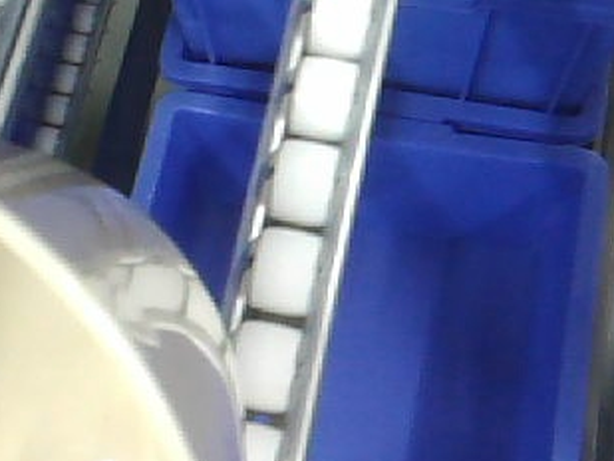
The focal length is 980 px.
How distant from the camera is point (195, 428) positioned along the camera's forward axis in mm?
94

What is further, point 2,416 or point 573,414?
point 573,414

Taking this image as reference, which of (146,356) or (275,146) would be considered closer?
(146,356)

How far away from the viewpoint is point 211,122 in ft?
2.572

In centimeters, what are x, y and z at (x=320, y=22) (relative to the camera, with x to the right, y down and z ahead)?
(0.5, -7.9, 38.3)

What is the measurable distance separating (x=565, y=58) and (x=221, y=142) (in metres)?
0.269

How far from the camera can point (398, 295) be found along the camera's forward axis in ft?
2.915

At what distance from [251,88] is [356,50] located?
40.8 cm

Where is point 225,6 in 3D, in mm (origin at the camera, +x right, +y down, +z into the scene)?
(-60, -164, 731)

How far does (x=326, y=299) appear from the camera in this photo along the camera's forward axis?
13.58 inches

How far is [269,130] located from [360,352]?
0.514m

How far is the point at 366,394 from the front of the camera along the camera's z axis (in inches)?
33.79

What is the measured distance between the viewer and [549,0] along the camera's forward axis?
0.668m

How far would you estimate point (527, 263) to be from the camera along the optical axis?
849mm

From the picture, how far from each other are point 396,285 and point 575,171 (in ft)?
0.642

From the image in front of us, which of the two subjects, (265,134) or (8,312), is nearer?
(8,312)

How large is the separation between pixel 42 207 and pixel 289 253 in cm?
25.5

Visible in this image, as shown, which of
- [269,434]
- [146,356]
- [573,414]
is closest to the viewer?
[146,356]

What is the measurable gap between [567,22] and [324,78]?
356 millimetres

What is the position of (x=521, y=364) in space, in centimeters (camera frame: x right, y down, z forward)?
(17.8, 11.2, 83.1)

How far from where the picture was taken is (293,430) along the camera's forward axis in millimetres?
328

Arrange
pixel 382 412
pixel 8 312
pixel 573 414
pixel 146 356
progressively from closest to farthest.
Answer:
pixel 146 356, pixel 8 312, pixel 573 414, pixel 382 412

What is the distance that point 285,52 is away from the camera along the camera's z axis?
0.394 m
